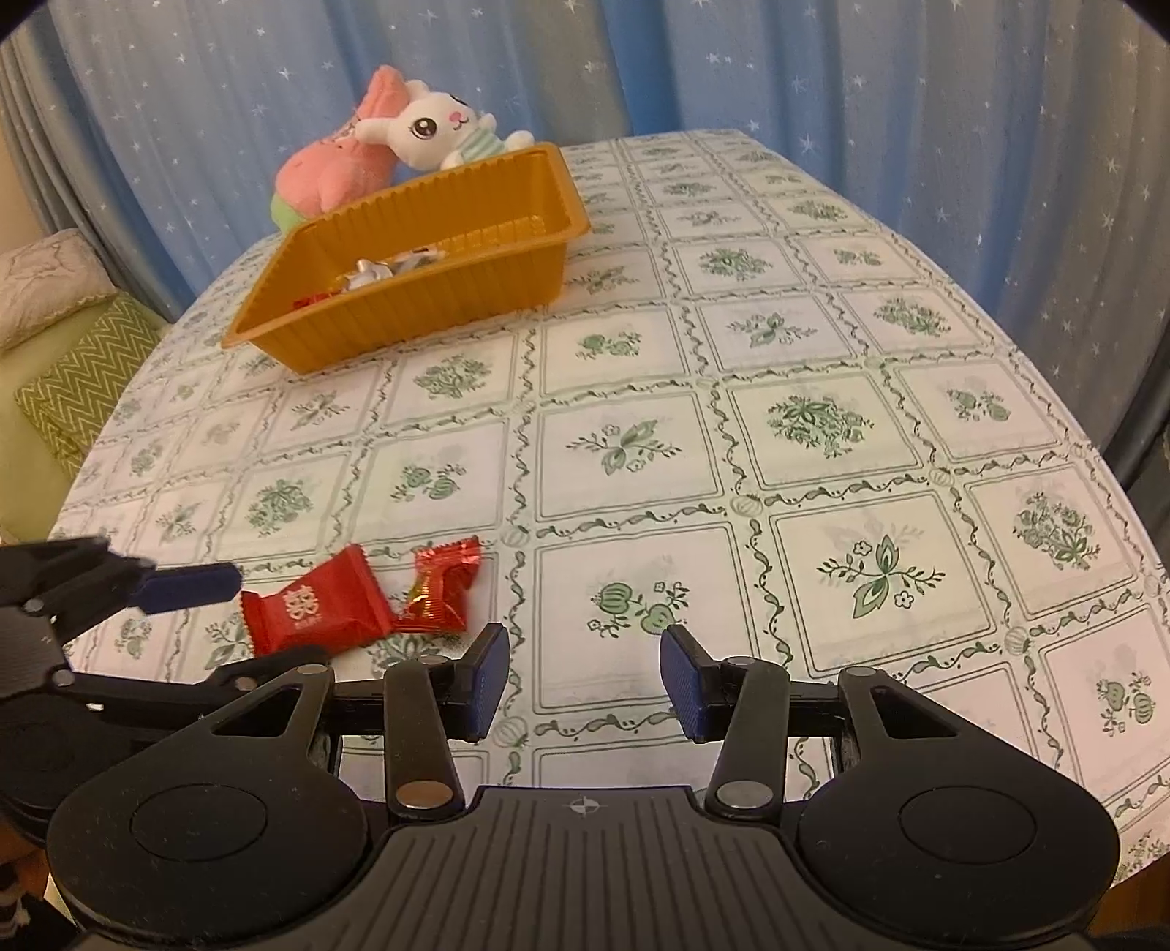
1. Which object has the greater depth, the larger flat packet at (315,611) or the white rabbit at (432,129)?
white rabbit
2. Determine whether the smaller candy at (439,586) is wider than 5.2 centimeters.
no
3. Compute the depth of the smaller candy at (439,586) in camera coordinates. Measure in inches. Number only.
8.2
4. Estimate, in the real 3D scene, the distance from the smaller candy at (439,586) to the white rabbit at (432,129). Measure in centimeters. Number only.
52.2
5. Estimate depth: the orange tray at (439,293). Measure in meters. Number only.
0.331
